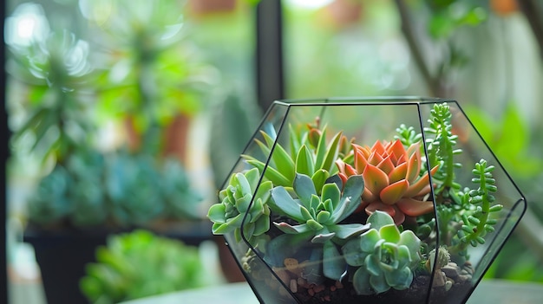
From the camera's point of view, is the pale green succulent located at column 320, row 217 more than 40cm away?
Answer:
Yes
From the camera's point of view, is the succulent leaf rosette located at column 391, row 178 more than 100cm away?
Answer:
No
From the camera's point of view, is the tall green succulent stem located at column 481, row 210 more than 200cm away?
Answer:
No
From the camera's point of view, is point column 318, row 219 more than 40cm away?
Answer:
Yes
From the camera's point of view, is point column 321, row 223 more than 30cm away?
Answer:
Yes
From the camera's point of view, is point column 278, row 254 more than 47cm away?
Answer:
Yes
